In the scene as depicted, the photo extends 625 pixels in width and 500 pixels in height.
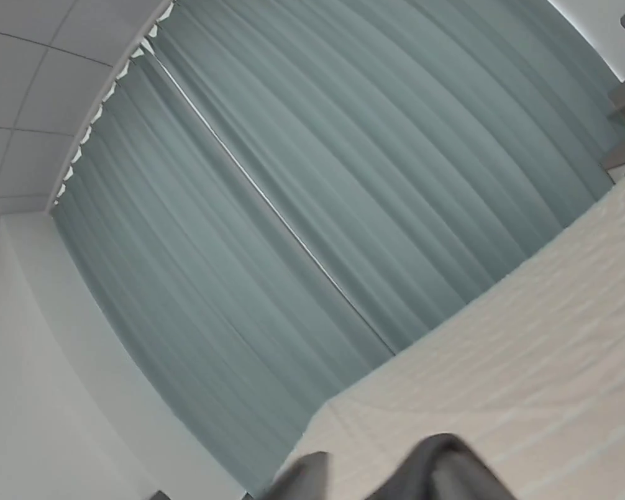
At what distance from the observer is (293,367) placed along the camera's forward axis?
174.7cm

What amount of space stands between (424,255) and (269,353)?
1.017m

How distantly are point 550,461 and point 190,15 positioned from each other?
8.401 ft

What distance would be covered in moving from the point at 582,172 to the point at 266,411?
2.164 meters

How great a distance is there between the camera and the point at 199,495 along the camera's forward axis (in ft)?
5.983

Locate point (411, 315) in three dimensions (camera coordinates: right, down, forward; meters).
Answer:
(0.472, 0.313, 1.469)

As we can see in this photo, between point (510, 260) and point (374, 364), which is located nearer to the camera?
point (510, 260)

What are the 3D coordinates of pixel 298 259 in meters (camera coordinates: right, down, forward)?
(-0.072, 0.050, 1.658)

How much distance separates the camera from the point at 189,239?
1912 millimetres

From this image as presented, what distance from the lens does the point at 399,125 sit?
141.2 centimetres

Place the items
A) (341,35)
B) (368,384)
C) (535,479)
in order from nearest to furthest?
(535,479), (368,384), (341,35)

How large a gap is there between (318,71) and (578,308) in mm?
1529

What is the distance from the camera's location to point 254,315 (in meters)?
1.799

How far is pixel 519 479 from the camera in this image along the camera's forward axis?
0.884 feet

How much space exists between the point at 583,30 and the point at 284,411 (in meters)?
2.580

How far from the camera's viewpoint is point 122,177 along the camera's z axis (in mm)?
2095

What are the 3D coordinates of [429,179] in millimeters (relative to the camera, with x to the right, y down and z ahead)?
(519, -328, 1383)

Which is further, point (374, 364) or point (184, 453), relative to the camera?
point (184, 453)

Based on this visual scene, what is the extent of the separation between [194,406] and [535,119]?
2635 millimetres

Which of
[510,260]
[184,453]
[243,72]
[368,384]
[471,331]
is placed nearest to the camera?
[471,331]

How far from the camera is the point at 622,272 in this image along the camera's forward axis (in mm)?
433

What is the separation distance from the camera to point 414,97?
137.4cm

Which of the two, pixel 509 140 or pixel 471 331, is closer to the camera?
pixel 471 331
